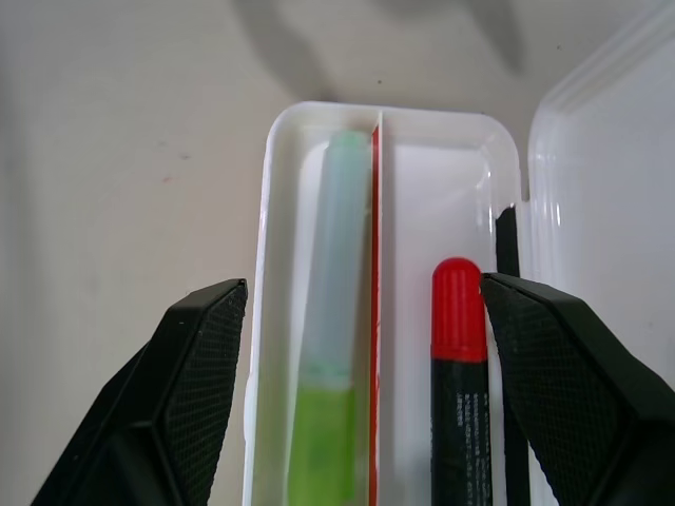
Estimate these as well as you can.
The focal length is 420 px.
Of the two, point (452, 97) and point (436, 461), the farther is point (452, 97).
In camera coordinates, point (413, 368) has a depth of 15.8 cm.
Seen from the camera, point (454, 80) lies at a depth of 17.8 cm.
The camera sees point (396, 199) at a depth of 16.8 cm.
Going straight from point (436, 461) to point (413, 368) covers 3.2 cm.
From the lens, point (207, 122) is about 16.5 cm away.
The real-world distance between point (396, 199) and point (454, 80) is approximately 6.0 cm.
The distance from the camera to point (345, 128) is 16.9 cm.
